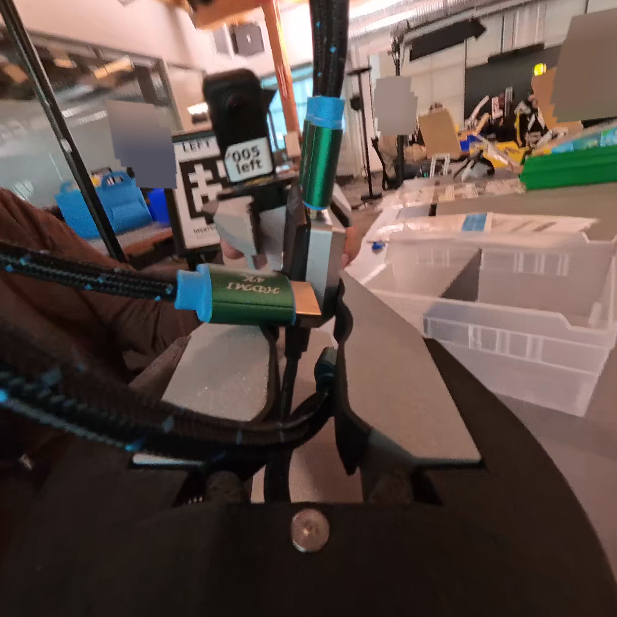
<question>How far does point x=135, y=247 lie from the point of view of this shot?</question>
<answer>1496 millimeters.</answer>
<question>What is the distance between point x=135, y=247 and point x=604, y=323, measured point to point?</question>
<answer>1633 millimeters.</answer>
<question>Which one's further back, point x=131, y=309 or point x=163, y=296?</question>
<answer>Point x=131, y=309.</answer>
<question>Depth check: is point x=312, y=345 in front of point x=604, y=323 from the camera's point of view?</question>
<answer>No.</answer>
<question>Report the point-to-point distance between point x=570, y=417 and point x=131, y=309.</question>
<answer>506 millimeters.</answer>
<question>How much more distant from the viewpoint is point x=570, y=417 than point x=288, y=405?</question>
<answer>154 millimeters.</answer>
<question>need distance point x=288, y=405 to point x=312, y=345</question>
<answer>301 millimeters.</answer>
